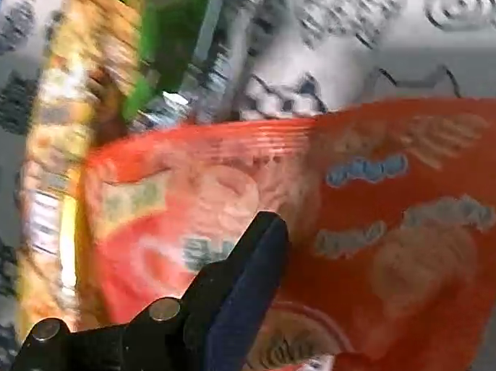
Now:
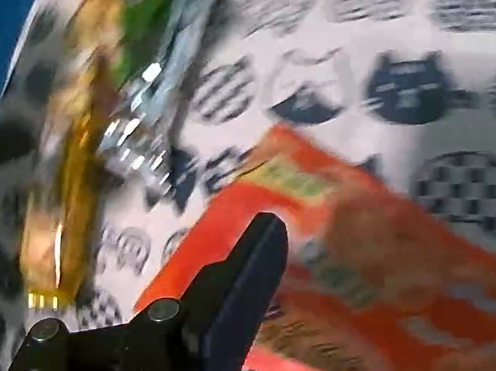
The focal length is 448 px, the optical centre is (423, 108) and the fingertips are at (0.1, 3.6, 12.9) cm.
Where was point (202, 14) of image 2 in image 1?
[250, 11]
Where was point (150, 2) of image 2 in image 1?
out of view
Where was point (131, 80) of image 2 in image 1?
[148, 109]
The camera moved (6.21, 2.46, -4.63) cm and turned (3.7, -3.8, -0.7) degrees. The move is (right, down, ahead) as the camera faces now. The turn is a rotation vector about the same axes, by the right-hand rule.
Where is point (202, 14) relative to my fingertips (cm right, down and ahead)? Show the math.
Match in image 1: (250, 11)
Lens distortion: too large to triangulate
Estimated depth ≈ 21.6 cm
Right of the camera ≈ -11.9 cm
Down from the camera ≈ -5.1 cm
Offset = (right, down, depth) - fingertips = (-11.9, -5.1, 21.6) - (0.1, 3.6, 12.9) = (-12.0, -8.7, 8.7) cm
Would the fingertips close on that exact spot? no
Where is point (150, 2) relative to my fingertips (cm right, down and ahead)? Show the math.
Match in image 1: out of view, so can't triangulate
Estimated depth ≈ 18.8 cm
Right of the camera ≈ -13.6 cm
Down from the camera ≈ -5.3 cm
Offset = (right, down, depth) - fingertips = (-13.6, -5.3, 18.8) - (0.1, 3.6, 12.9) = (-13.7, -8.9, 5.9) cm
Would the fingertips close on that exact spot? no
